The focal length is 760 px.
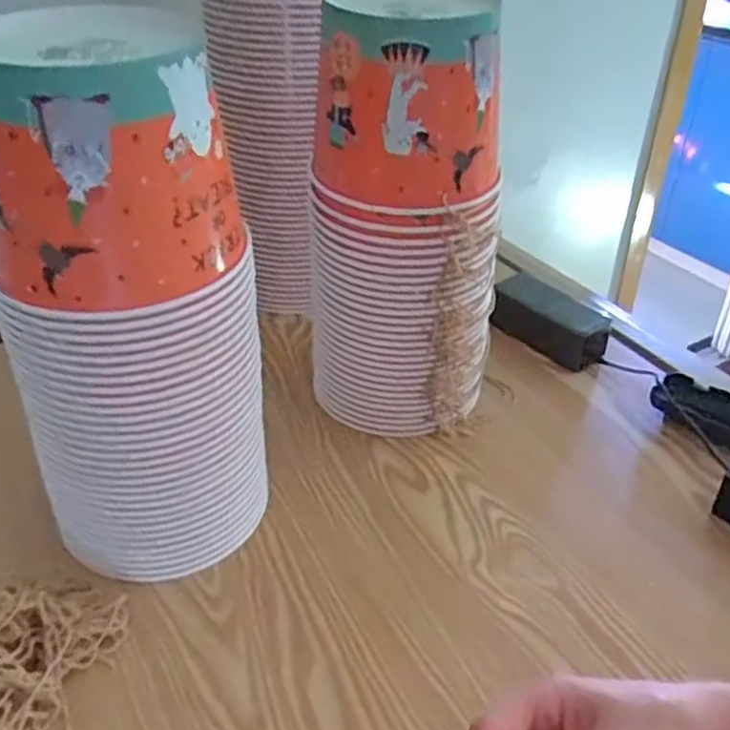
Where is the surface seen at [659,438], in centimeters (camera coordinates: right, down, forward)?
(27.9, 6.9, 70.8)

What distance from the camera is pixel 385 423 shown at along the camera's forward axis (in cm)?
69.5

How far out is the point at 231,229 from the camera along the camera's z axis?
464 millimetres

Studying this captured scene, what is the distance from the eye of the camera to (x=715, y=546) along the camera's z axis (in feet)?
2.000

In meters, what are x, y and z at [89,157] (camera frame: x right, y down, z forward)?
(-0.141, -0.106, 0.391)

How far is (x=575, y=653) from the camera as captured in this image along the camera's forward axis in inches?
20.65

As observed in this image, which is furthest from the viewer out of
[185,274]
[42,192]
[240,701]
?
[240,701]

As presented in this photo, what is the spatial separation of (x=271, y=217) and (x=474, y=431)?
357 millimetres

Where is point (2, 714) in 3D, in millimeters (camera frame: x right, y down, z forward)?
(-214, 206, 456)

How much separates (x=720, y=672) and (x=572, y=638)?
0.100m

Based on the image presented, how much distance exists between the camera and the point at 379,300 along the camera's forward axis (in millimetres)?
630

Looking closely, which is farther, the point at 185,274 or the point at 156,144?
the point at 185,274

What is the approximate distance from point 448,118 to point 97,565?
41.8 cm

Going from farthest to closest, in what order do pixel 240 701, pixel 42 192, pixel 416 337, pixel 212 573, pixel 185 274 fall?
pixel 416 337, pixel 212 573, pixel 240 701, pixel 185 274, pixel 42 192

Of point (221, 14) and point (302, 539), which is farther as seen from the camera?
point (221, 14)

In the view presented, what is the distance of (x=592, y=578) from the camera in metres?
0.575

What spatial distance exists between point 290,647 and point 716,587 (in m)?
0.324

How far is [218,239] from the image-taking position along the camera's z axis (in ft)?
1.496

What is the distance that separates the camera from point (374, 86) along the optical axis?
533 millimetres

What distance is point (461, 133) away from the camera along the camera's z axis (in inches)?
21.73

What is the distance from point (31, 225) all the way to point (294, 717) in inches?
13.21

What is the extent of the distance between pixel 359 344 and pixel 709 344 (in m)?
1.968

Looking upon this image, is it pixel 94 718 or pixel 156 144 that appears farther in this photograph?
pixel 94 718
